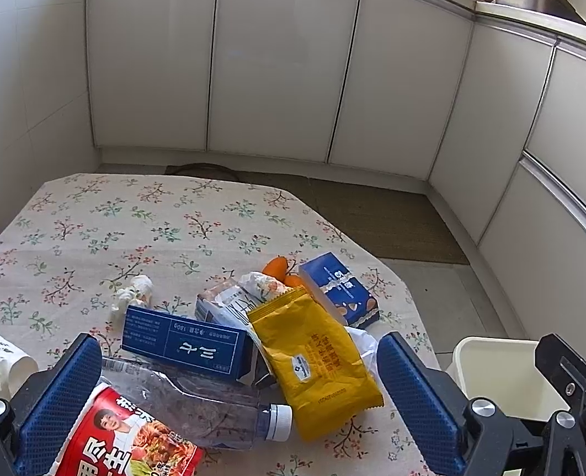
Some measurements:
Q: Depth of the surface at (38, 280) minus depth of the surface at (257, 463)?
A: 87 millimeters
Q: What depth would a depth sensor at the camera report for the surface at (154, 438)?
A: 177 millimeters
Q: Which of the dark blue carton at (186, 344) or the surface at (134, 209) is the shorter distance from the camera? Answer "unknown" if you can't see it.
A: the dark blue carton at (186, 344)
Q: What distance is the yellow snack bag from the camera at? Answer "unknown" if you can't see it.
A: 277 millimeters
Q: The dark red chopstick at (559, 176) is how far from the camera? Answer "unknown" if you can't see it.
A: unknown
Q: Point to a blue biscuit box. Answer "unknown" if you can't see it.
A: (341, 289)
